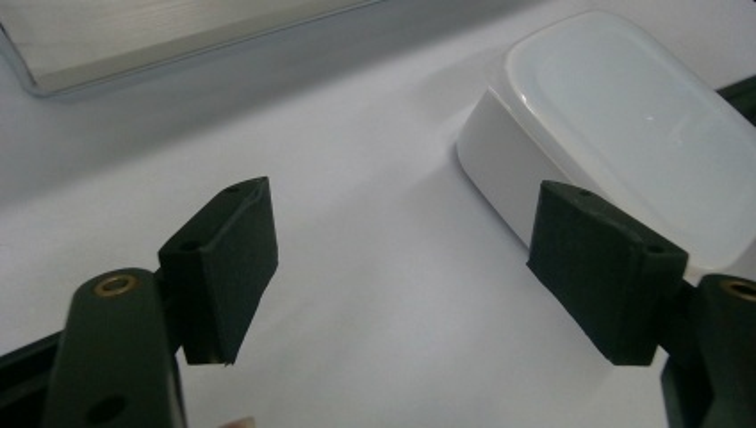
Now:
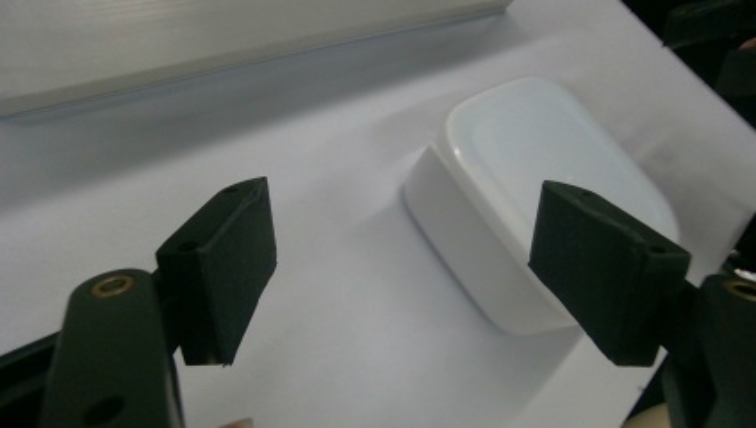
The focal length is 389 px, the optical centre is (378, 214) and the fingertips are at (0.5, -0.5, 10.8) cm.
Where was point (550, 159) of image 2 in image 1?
[628, 102]
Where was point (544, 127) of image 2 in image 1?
[617, 67]
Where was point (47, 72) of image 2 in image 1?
[81, 45]
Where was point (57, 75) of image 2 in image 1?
[92, 48]
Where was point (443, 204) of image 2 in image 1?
[504, 158]
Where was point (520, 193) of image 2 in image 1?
[601, 141]
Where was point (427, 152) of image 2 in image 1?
[481, 103]
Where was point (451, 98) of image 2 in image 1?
[501, 48]
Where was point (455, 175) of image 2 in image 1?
[521, 122]
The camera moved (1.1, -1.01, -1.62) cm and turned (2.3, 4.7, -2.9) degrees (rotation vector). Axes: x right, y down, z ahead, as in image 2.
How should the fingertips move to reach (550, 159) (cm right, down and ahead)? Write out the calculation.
In image 1: (628, 102)
Lens distortion: small
With the camera's turn undone = (628, 102) rotated by (-2.3, -4.7, 2.9) degrees = (588, 135)
Shift in x = 588 − 550 = 38 px
Pixels from centre = 588 − 378 = 210 px
Depth = (focal length × move right − pixels from centre × move ahead) ÷ shift = (389 × 1.1 − 210 × (-1.62)) ÷ 38 = (427.9 − (-340.2)) ÷ 38 = 768.1 ÷ 38 = 20.2 cm
Right of the camera = (x − centre x) × depth ÷ focal length = (550 − 378) × 20.2 ÷ 389 = 8.9 cm
Down from the camera = (y − centre y) × depth ÷ focal length = (159 − 214) × 20.2 ÷ 389 = -2.9 cm
Offset = (right, down, depth) − fingertips = (8.9, -2.9, 20.2) − (0.5, -0.5, 10.8) = (8.4, -2.4, 9.4) cm
Is that point where the fingertips would close? no
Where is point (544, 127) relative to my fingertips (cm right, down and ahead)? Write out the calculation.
In image 1: (617, 67)
Lens distortion: small
With the camera's turn undone = (617, 67) rotated by (-2.3, -4.7, 2.9) degrees = (579, 101)
Shift in x = 579 − 544 = 35 px
Pixels from centre = 579 − 378 = 201 px
Depth = (focal length × move right − pixels from centre × move ahead) ÷ shift = (389 × 1.1 − 201 × (-1.62)) ÷ 35 = (427.9 − (-325.62)) ÷ 35 = 753.52 ÷ 35 = 21.5 cm
Right of the camera = (x − centre x) × depth ÷ focal length = (544 − 378) × 21.5 ÷ 389 = 9.2 cm
Down from the camera = (y − centre y) × depth ÷ focal length = (127 − 214) × 21.5 ÷ 389 = -4.8 cm
Offset = (right, down, depth) − fingertips = (9.2, -4.8, 21.5) − (0.5, -0.5, 10.8) = (8.7, -4.3, 10.7) cm
Is that point where the fingertips would close? no
